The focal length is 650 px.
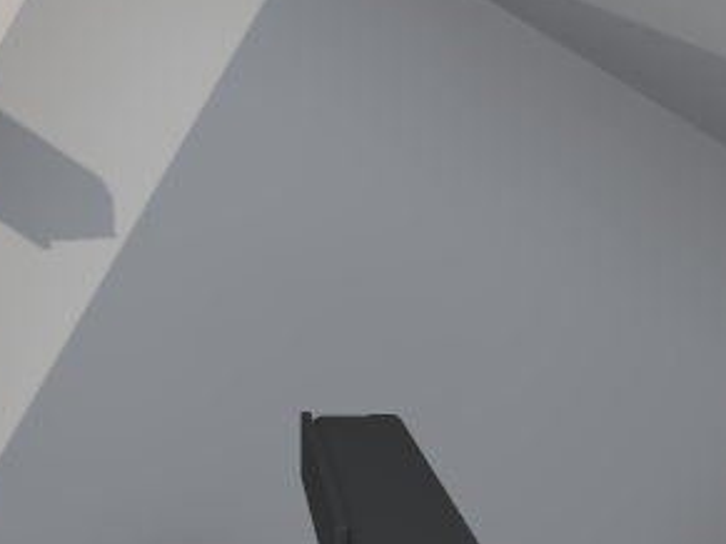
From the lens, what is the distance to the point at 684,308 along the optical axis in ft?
0.488

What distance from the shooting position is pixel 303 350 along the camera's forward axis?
0.130 meters

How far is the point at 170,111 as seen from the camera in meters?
0.113

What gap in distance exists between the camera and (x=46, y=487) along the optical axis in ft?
0.404

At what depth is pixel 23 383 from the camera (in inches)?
4.62

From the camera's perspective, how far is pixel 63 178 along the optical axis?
11.0 centimetres

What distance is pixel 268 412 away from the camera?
13.1 centimetres

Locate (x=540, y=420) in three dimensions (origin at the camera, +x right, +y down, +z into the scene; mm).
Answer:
(31, 27, 146)

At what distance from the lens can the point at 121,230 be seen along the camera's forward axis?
116 mm

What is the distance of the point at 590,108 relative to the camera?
13.4 cm

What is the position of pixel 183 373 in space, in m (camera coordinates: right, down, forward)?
(-0.035, 0.019, 0.125)
